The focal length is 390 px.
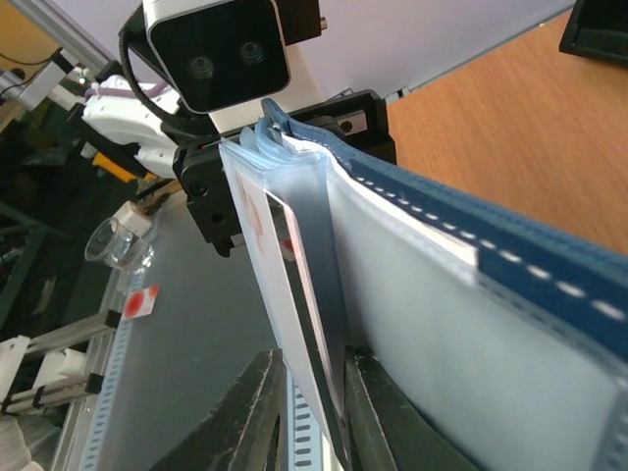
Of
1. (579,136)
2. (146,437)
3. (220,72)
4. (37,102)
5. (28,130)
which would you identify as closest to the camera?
(220,72)

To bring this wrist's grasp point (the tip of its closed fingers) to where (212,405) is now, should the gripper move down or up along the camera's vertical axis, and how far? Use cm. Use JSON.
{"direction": "down", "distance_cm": 18.5}

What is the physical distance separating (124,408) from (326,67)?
62.5cm

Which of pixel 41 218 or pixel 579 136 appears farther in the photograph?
pixel 41 218

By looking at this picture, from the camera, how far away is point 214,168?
0.528ft

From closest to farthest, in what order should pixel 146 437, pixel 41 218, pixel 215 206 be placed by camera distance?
pixel 215 206 → pixel 146 437 → pixel 41 218

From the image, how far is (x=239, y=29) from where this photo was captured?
0.125 meters

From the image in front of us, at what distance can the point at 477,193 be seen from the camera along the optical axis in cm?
43.3

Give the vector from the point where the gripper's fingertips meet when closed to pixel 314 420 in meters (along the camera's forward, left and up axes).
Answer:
(0.307, -0.003, -0.163)

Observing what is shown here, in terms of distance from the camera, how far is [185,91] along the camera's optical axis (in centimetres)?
13.8

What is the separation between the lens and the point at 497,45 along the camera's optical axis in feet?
1.933

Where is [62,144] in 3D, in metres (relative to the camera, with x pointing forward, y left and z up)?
(4.455, 2.903, 1.025)

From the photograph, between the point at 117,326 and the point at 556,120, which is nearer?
the point at 556,120

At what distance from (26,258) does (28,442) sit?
121.02 inches

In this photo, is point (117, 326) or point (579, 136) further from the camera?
point (117, 326)

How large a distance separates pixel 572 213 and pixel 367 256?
37.4 centimetres

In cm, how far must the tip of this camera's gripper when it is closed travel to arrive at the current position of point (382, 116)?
12.1

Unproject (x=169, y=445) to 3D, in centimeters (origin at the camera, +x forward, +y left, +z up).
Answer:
(49.1, 18.2, -27.4)

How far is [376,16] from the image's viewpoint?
56.8cm

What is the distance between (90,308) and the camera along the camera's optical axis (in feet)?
7.961

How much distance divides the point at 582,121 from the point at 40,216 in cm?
463.6

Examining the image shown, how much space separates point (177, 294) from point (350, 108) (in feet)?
1.818

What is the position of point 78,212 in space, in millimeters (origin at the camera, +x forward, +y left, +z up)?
(3396, 2061, 179)

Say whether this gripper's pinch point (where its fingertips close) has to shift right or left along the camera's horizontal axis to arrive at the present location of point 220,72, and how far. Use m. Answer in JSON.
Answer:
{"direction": "left", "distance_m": 0.033}

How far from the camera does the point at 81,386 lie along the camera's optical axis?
0.624m

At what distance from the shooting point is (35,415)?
70.7 cm

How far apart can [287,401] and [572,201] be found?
1.176 ft
